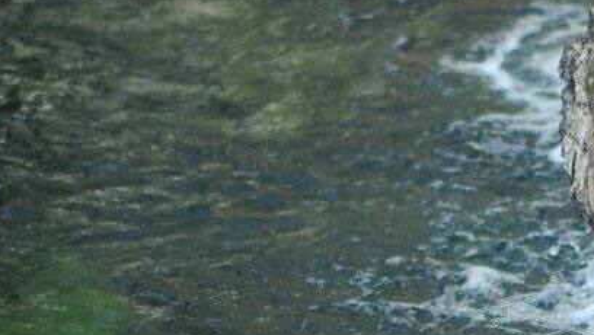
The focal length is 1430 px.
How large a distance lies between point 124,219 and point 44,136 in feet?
2.70

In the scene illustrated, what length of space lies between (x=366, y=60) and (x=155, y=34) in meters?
1.11

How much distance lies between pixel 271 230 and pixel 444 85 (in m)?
1.52

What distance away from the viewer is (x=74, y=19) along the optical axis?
24.3ft

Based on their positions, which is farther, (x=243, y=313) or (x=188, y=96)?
(x=188, y=96)

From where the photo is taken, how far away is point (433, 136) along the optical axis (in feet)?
20.2

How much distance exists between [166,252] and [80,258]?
31 centimetres

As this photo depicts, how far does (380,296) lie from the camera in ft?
16.4

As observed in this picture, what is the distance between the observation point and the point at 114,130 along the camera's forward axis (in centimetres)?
628

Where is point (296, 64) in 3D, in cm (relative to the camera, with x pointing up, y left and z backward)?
(49, 0, -685)

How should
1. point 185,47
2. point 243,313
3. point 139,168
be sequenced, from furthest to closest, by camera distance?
point 185,47 > point 139,168 > point 243,313

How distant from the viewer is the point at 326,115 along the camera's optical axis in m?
6.36

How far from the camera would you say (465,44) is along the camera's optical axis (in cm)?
706

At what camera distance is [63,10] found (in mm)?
7493

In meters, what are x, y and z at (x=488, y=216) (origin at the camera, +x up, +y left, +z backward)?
(-0.19, -0.75, -5.54)

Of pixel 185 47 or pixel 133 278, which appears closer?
pixel 133 278

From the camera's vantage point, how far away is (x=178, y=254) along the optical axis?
17.5 ft

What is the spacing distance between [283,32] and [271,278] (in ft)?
7.48

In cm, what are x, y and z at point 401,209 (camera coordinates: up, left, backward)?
(-16, -41, -558)

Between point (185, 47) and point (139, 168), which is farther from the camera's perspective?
point (185, 47)

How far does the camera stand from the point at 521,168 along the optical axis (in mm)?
5940

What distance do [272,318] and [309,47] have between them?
2.38 m

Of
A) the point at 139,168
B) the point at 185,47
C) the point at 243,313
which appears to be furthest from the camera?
the point at 185,47
